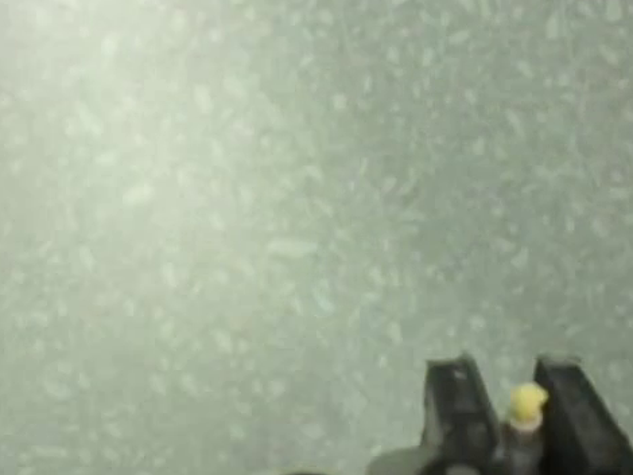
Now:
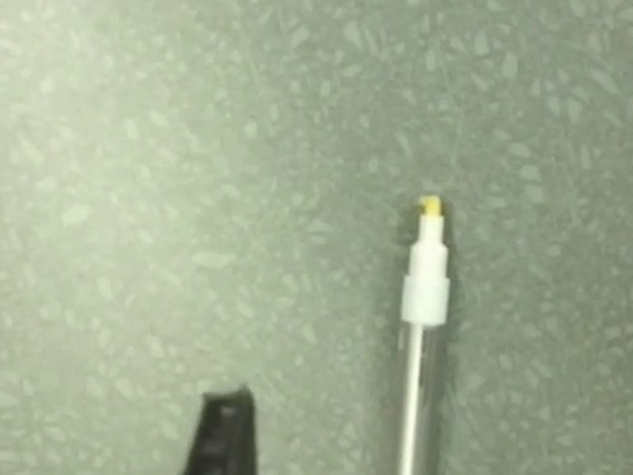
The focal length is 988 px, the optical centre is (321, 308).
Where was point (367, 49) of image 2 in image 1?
[478, 12]
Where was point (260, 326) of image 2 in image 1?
[342, 322]
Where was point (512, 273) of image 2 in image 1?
[631, 273]
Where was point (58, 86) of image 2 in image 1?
[121, 48]
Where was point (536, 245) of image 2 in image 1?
out of view
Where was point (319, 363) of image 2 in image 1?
[407, 365]
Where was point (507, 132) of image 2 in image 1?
out of view
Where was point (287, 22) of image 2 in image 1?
out of view
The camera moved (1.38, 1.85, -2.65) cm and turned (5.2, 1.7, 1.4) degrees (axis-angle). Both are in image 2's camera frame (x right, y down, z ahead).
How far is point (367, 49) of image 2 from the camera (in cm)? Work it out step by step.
Match in image 1: (478, 12)
Lens distortion: small
Corrected for the turn = (478, 12) rotated by (-5.2, -1.7, -1.4) degrees = (439, 105)
Shift in x = 439 - 367 = 72 px
Pixels from centre = 439 - 321 = 118 px
Depth = (focal length * move right - pixels from centre * move ahead) / shift = (988 * 1.38 - 118 * (-2.65)) / 72 = (1363.44 - (-312.7)) / 72 = 1676.14 / 72 = 23.3 cm
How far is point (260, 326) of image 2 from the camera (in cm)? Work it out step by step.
Match in image 1: (342, 322)
Lens distortion: small
Corrected for the turn = (342, 322) rotated by (-5.2, -1.7, -1.4) degrees = (314, 412)
Shift in y = 412 - 326 = 86 px
Pixels from centre = 412 - 308 = 104 px
Depth = (focal length * move down - pixels from centre * move ahead) / shift = (988 * 1.85 - 104 * (-2.65)) / 86 = (1827.8 - (-275.6)) / 86 = 2103.4 / 86 = 24.5 cm
